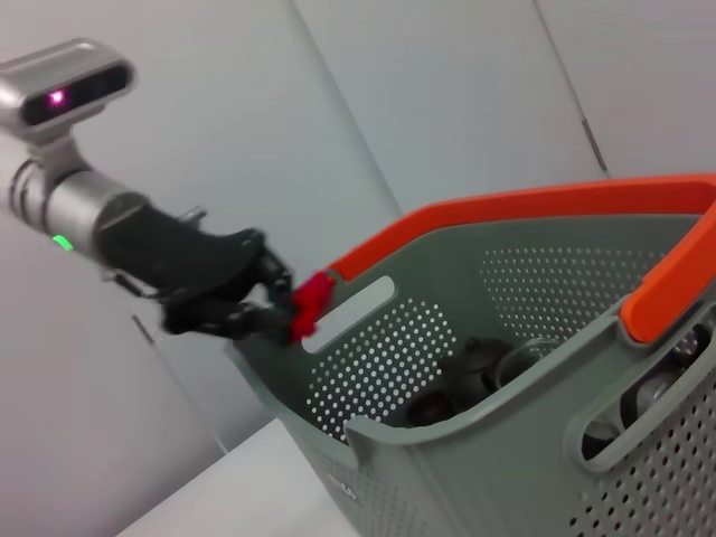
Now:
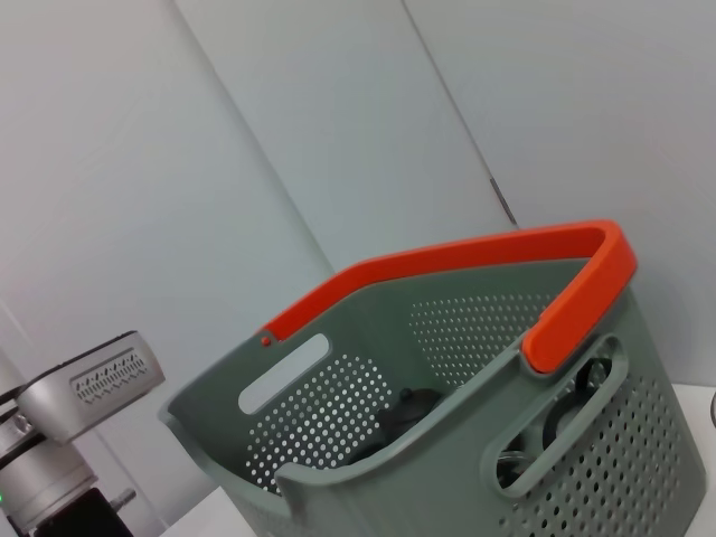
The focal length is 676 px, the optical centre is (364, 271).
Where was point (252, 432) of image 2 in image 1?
[314, 371]
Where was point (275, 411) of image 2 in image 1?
[338, 351]
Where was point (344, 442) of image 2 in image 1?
[404, 386]
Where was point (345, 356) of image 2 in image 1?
[410, 300]
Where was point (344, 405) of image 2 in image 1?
[406, 350]
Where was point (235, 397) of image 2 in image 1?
[299, 336]
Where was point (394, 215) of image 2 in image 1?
[470, 155]
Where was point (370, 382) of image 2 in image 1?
[435, 327]
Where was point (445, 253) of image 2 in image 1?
[527, 199]
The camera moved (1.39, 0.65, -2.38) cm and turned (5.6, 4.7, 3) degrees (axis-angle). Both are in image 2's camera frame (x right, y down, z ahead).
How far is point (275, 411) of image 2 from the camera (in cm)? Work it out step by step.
Match in image 1: (338, 351)
Lens distortion: small
With the camera's turn undone = (338, 351) rotated by (-5.6, -4.7, -3) degrees = (287, 423)
Shift in x = 287 - 275 = 12 px
Pixels from centre = 287 - 364 = -77 px
Depth = (focal length * move right - pixels from centre * move ahead) / shift = (676 * 1.39 - (-77) * (-2.38)) / 12 = (939.64 - 183.26) / 12 = 756.38 / 12 = 63.0 cm
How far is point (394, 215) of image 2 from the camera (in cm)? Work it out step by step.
Match in image 1: (470, 155)
Lens distortion: small
With the camera's turn undone = (470, 155) rotated by (-5.6, -4.7, -3) degrees = (408, 219)
Shift in x = 408 - 394 = 14 px
Pixels from centre = 408 - 364 = 44 px
Depth = (focal length * move right - pixels from centre * move ahead) / shift = (676 * 1.39 - 44 * (-2.38)) / 14 = (939.64 - (-104.72)) / 14 = 1044.36 / 14 = 74.6 cm
